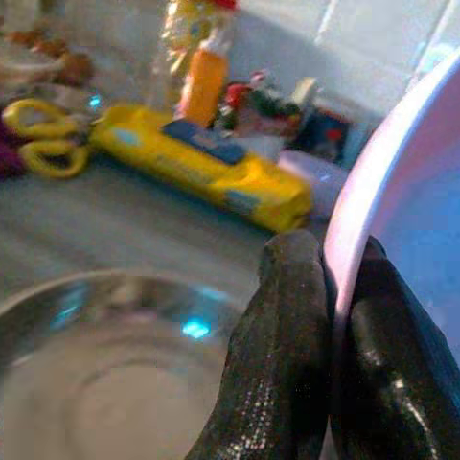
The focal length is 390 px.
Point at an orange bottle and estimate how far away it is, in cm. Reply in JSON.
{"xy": [208, 72], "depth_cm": 52.9}
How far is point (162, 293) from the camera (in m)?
0.219
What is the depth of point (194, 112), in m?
0.539
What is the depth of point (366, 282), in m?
0.069
